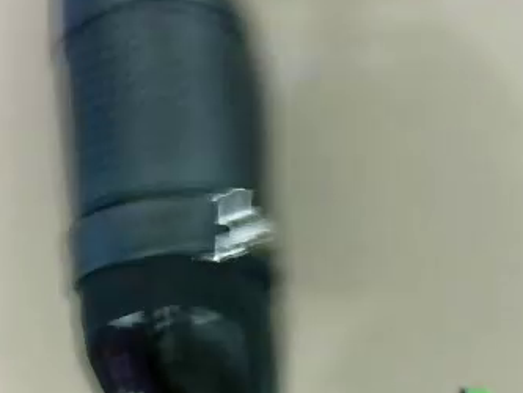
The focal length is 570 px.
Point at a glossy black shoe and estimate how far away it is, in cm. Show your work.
Location: (164, 98)
Opposite edges: (75, 191), (262, 182)
Size in pixels = √((262 − 75)² + (191 − 182)²) = 187 px
Actual size ≈ 7.1 cm
Depth = focal length × actual size ÷ size in pixels = 570 × 7.1 ÷ 187 = 21.6 cm
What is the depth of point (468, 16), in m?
0.246
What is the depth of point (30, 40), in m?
0.241
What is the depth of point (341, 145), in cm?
26.9
